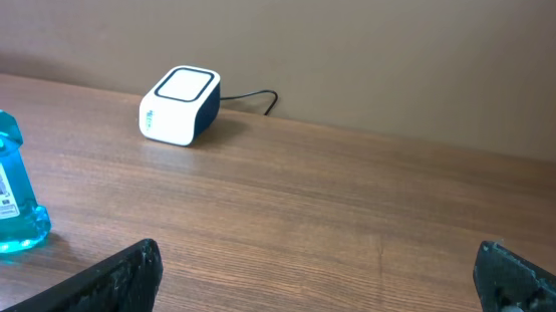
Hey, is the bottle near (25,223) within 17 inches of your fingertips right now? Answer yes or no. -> Yes
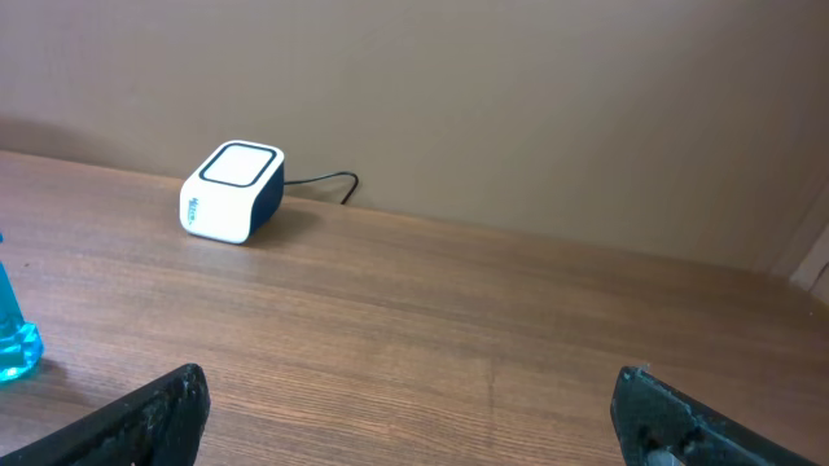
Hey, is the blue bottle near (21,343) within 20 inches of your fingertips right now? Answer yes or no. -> Yes
